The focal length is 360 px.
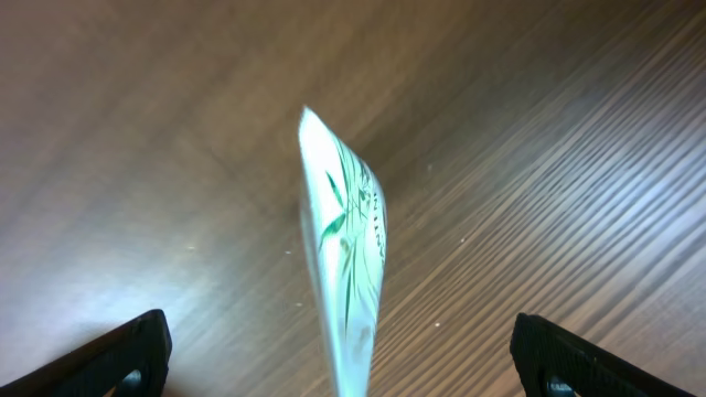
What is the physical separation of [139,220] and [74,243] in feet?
0.194

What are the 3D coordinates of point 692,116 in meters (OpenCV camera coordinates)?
(0.260, -0.062, 0.270)

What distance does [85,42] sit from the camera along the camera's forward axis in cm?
27.0

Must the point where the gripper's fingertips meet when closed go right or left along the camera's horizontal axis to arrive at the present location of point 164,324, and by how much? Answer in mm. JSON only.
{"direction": "left", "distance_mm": 48}

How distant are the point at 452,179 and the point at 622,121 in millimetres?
136

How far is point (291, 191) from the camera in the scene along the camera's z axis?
11.09 inches

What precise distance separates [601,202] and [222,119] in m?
0.303

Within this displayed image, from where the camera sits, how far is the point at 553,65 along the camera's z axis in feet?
0.875

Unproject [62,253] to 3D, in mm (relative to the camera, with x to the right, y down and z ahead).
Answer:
(-236, 46, 291)

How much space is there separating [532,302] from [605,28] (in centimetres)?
21.7

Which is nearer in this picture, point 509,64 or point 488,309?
point 509,64

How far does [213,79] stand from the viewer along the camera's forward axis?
0.893 feet

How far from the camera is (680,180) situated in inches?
10.87

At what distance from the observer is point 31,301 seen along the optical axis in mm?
296

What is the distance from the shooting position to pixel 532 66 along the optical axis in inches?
10.51

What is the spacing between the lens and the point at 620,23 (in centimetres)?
26.2

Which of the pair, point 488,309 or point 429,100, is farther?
point 488,309

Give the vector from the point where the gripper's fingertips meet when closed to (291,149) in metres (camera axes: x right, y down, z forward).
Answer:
(-0.045, -0.072, 0.183)

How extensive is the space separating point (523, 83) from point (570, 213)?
10.9 cm

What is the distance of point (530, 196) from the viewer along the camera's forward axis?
0.279 meters

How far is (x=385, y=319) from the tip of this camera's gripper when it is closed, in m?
0.210

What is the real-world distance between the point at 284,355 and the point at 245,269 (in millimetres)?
80

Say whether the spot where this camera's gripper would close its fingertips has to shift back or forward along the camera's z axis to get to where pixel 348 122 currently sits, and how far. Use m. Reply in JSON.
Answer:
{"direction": "forward", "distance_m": 0.180}

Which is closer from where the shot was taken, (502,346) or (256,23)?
(256,23)

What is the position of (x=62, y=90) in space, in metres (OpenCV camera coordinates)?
(-0.223, -0.083, 0.275)
